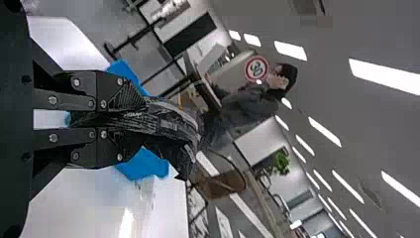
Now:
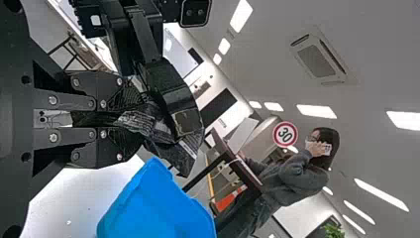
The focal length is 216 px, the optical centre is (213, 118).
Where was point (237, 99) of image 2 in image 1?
[217, 26]
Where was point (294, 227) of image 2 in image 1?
[251, 153]
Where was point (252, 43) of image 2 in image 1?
out of view
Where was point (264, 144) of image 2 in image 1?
[237, 76]
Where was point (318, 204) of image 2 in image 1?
[274, 136]
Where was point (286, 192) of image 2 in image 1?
[241, 115]
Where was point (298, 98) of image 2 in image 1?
[277, 34]
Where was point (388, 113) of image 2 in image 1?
[350, 60]
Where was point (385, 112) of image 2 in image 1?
[348, 59]
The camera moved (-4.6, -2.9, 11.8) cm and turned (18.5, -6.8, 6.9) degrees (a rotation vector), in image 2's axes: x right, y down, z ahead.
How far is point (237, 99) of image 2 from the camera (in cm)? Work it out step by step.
Match in image 1: (217, 26)
Lens distortion: small
Corrected for the turn = (217, 26) rotated by (-18.5, 6.8, -6.9) degrees = (235, 99)
Shift in x = 235 - 237 = -2 px, too small to triangulate
Estimated depth ~ 730.3 cm
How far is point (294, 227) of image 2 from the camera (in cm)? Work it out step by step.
Match in image 1: (251, 153)
Lens distortion: small
Corrected for the turn = (251, 153) rotated by (-18.5, 6.8, -6.9) degrees = (293, 226)
Shift in x = 293 - 294 = -1 px, too small to triangulate
Estimated depth ~ 738.8 cm
